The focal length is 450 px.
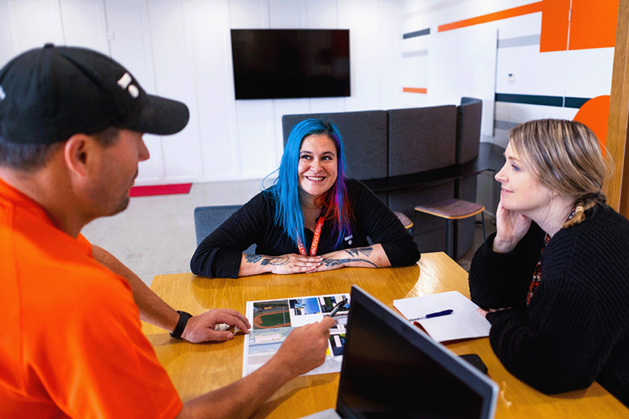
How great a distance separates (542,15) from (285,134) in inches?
103

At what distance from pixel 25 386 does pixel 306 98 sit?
7.05 m

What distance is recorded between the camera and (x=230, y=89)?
23.4 feet

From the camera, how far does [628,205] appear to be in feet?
8.33

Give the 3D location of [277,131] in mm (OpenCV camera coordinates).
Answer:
(-597, -1277, 7371)

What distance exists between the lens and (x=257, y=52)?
6978mm

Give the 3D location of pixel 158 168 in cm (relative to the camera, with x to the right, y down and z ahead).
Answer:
(-247, -64, 715)

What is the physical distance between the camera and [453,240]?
364cm

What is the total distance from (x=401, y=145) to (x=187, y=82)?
4.44 metres

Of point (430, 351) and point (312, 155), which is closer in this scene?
point (430, 351)

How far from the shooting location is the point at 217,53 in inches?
276

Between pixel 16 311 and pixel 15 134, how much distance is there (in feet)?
0.84

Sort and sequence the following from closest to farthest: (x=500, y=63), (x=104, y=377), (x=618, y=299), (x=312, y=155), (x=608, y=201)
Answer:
(x=104, y=377) < (x=618, y=299) < (x=312, y=155) < (x=608, y=201) < (x=500, y=63)

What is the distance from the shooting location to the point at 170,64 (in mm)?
6901

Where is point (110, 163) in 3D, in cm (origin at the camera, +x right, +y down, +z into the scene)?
(-33, -7, 74)

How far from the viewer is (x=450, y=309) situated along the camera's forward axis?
1407 millimetres

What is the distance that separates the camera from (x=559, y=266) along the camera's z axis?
1120 mm

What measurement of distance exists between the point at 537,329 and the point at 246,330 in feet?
2.56

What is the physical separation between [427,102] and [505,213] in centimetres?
554

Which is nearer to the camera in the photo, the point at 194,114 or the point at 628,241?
the point at 628,241

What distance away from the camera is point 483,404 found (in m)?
0.59

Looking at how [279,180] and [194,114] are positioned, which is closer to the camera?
[279,180]

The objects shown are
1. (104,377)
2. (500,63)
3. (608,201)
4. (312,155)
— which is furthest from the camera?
(500,63)
